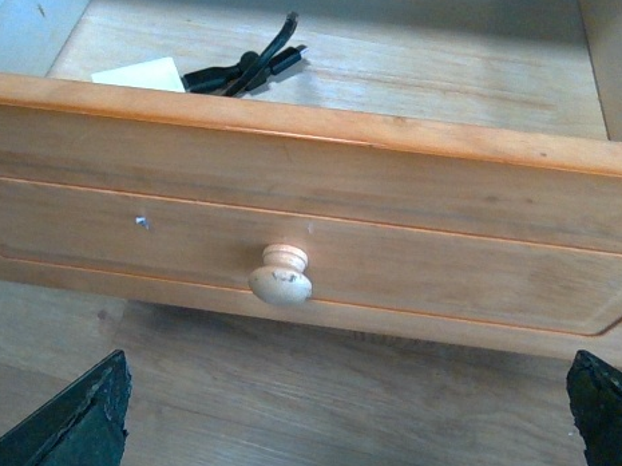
Before I pick it up, is the round pale wooden knob wider than 30 mm?
nope
Let me check the distance from the drawer near (x=487, y=154) to the round pale wooden knob near (x=278, y=284). Answer in a sentence.
The 3D distance between the drawer near (x=487, y=154) and the round pale wooden knob near (x=278, y=284) comes to 89 mm.
Work out whether the round pale wooden knob or the drawer near (x=487, y=154) is the more distant one. Answer in a sentence.
Between the round pale wooden knob and the drawer near (x=487, y=154), the object deeper in the scene is the round pale wooden knob.
